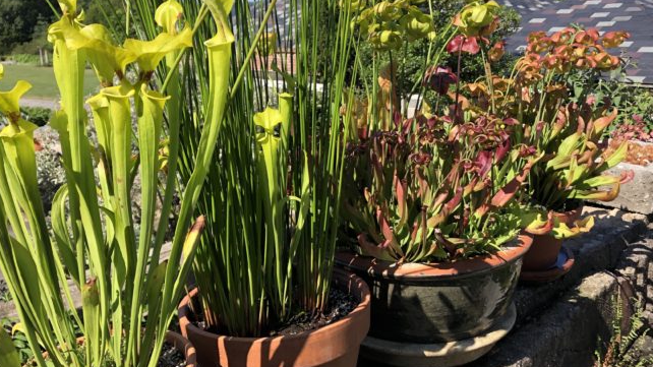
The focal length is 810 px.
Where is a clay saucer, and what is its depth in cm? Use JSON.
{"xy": [552, 271], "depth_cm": 182.0}
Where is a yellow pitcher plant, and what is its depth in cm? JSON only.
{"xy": [111, 170], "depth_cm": 105.1}
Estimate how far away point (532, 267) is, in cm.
183.2
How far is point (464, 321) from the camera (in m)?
1.460
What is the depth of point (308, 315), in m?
1.302
